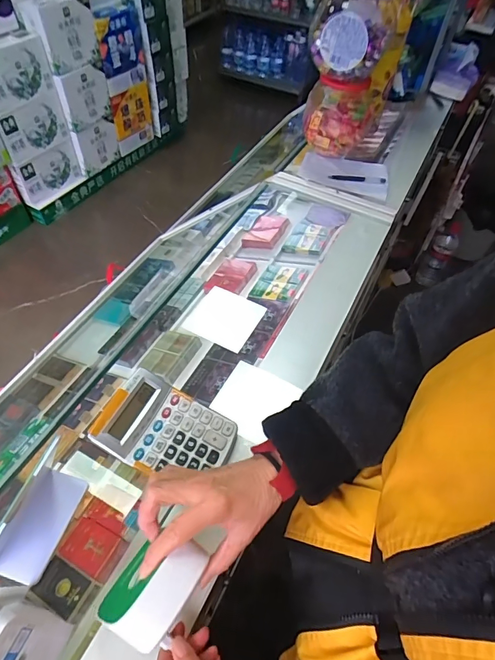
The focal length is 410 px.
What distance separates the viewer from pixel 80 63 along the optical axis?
65.90 inches

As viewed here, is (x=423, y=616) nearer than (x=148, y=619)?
Yes

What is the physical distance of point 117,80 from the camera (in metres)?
1.853

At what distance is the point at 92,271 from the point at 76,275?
71 millimetres

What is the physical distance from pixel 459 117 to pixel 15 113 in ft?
5.168

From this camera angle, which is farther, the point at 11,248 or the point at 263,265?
the point at 11,248

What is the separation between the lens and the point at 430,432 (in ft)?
0.865

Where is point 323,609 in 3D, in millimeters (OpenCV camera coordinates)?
(69, 252, 365)

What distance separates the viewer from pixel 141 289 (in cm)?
104.2

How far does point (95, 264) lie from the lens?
1784 millimetres

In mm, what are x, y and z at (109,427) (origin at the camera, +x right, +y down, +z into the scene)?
(-159, 112, 471)

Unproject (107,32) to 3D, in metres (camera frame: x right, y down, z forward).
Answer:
(-0.583, -1.240, 1.713)

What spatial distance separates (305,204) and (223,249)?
248mm

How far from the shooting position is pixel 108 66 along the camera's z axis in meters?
1.777

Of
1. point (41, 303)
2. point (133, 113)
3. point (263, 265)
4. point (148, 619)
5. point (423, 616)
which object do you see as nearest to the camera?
point (423, 616)

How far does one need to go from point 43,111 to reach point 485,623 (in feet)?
6.639

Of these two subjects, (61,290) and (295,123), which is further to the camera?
(61,290)

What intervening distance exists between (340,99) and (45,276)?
56.25 inches

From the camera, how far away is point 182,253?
105.4 centimetres

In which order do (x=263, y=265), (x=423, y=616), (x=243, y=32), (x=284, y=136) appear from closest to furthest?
(x=423, y=616) → (x=263, y=265) → (x=284, y=136) → (x=243, y=32)

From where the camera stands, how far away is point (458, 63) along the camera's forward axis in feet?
3.303

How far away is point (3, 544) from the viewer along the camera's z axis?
428mm

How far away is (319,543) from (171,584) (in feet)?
0.478
